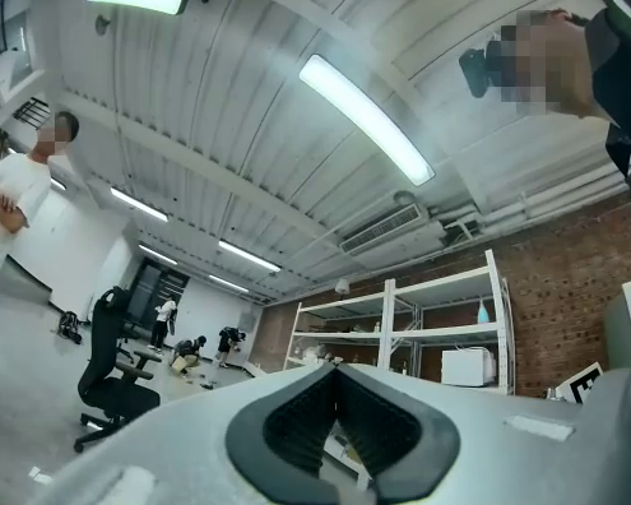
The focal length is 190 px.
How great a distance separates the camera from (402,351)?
196.3cm

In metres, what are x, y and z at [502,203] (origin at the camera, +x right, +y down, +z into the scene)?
(2.083, -0.609, 1.591)

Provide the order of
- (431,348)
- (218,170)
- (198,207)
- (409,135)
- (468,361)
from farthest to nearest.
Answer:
(198,207) > (218,170) > (431,348) > (409,135) > (468,361)

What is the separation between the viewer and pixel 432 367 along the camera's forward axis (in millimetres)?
1581

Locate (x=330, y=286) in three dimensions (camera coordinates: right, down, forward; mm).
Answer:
(324, 723, 4061)

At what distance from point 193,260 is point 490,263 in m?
6.156

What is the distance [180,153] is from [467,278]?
3.232m

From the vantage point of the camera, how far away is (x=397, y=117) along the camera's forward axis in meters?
1.351

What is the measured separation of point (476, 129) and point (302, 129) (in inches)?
60.38

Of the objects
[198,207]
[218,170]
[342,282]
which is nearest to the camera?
[218,170]

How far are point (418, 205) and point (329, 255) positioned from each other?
197.7 centimetres

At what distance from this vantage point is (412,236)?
81.35 inches

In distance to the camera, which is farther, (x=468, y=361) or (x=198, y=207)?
(x=198, y=207)

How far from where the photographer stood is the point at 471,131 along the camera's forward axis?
121.2cm

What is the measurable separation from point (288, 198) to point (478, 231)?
2.331m

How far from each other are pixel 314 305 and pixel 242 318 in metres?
2.714

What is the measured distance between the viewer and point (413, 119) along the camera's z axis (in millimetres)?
1311

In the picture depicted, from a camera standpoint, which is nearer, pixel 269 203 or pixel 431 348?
pixel 431 348

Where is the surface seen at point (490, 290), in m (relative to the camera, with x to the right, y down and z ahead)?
(1.566, 0.312, 1.319)

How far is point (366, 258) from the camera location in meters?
2.703

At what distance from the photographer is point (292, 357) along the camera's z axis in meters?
2.818

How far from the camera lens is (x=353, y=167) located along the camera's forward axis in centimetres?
189.9

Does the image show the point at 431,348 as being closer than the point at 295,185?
Yes
